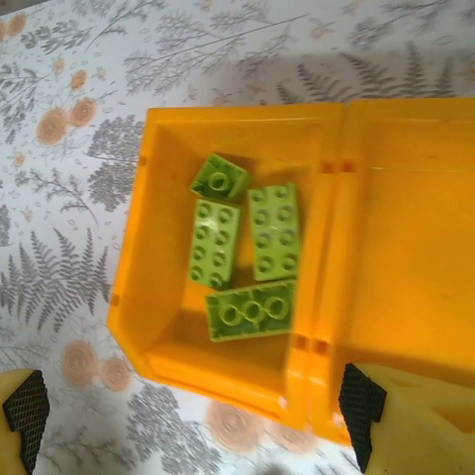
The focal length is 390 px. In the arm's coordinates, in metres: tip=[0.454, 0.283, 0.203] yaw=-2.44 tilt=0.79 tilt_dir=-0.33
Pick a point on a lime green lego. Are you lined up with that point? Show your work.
Lime green lego: at (257, 311)
Where the gripper would land if lowered straight down: (293, 352)
Error right in the picture ≈ -0.034 m
Error up in the picture ≈ 0.022 m
Picture right, in the arm's axes = (cos(yaw), sin(yaw)) = (cos(-2.44), sin(-2.44)) = (-0.764, -0.645)
Picture up, in the arm's axes = (-sin(yaw), cos(yaw)) = (0.645, -0.764)
Move = error right * picture right + error up * picture up = -0.034 * (-0.764, -0.645) + 0.022 * (0.645, -0.764) = (0.040, 0.005) m
New position = tip + move = (0.454, 0.283) + (0.040, 0.005) = (0.494, 0.288) m
Length of the move = sqrt(0.040^2 + 0.005^2) = 0.040 m
Lined up (within 0.02 m)? 0.040 >= 0.02, so no
